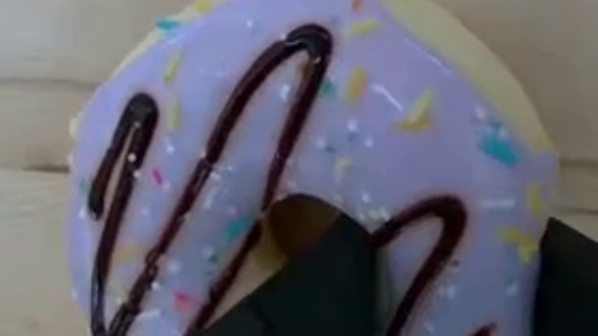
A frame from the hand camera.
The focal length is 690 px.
### What is the depth value of point (160, 147)? Round it. Write numbers in words.
ten centimetres

### Given 4 centimetres, is point (488, 243) nearer the camera than that?
nope

### How far is point (379, 181) away from point (530, 309)? Round it. Write numbers in words.
three centimetres

### Could you estimate how far point (379, 181) is from the camera? Round it. Write numbers in words.
nine centimetres

### Looking at this photo, would you say point (490, 86) is nearer to the camera than point (9, 186)?
yep

